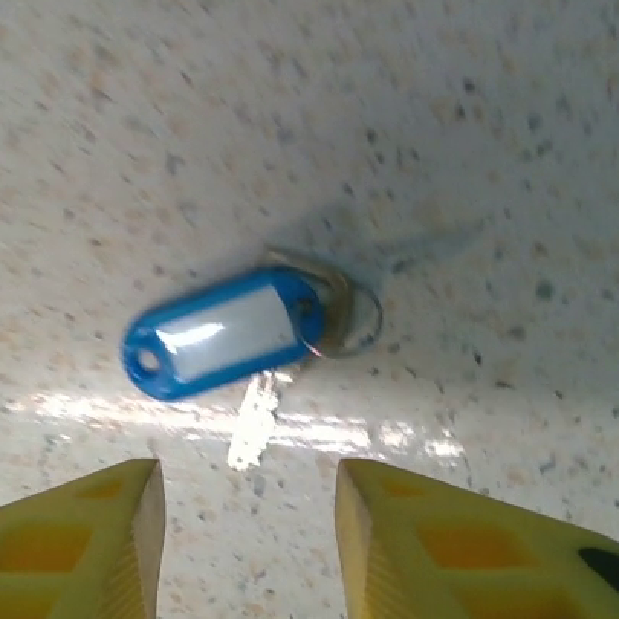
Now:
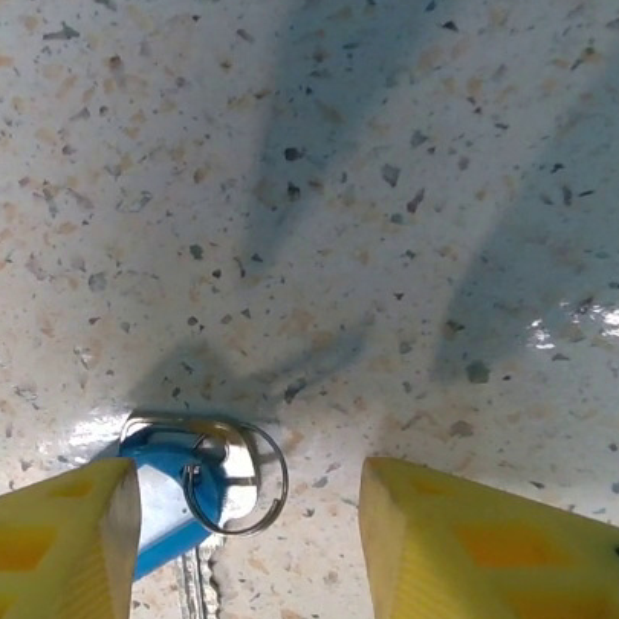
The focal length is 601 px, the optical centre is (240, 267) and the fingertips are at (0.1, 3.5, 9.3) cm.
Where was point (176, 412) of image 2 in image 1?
[305, 258]
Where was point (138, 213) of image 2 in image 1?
[339, 95]
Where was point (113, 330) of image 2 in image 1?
[282, 179]
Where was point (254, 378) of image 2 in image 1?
[376, 246]
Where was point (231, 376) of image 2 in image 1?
[359, 240]
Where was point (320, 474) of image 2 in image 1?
[396, 342]
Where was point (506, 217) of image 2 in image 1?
[605, 178]
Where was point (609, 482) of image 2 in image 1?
[611, 406]
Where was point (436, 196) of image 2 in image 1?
[560, 146]
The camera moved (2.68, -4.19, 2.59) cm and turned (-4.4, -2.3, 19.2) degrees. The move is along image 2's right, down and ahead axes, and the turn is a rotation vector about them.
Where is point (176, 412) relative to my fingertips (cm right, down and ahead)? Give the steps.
Match in image 1: (305, 258)
Lens distortion: small
With the camera's turn undone = (305, 258) rotated by (4.4, 2.3, -19.2) degrees = (315, 187)
Disparity in y = 187 - 412 = -225 px
Pixels from centre = 187 - 267 = -80 px
Depth = (focal length × move down - pixels from centre × move ahead) / disparity = (601 × (-4.19) - (-80) × 2.59) / (-225) = (-2518.19 - (-207.2)) / (-225) = -2310.99 / (-225) = 10.3 cm
Right of the camera = (x - centre x) × depth / focal length = (176 - 240) × 10.3 / 601 = -1.1 cm
Down from the camera = (y - centre y) × depth / focal length = (412 - 267) × 10.3 / 601 = 2.5 cm
From the fingertips = (right, down, depth) - fingertips = (-1.1, 2.5, 10.3) - (0.1, 3.5, 9.3) = (-1.2, -1.0, 1.0) cm
Between the fingers? maybe
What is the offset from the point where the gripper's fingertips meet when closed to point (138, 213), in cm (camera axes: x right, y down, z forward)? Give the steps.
Match in image 1: (339, 95)
Lens distortion: small
With the camera's turn undone = (339, 95) rotated by (4.4, 2.3, -19.2) degrees = (294, 15)
Disparity in y = 15 - 213 = -198 px
Pixels from centre = 15 - 267 = -252 px
Depth = (focal length × move down - pixels from centre × move ahead) / disparity = (601 × (-4.19) - (-252) × 2.59) / (-198) = (-2518.19 - (-652.68)) / (-198) = -1865.51 / (-198) = 9.4 cm
Right of the camera = (x - centre x) × depth / focal length = (138 - 240) × 9.4 / 601 = -1.6 cm
Down from the camera = (y - centre y) × depth / focal length = (213 - 267) × 9.4 / 601 = -0.8 cm
From the fingertips = (right, down, depth) - fingertips = (-1.6, -0.8, 9.4) - (0.1, 3.5, 9.3) = (-1.7, -4.3, 0.1) cm
Between the fingers? no
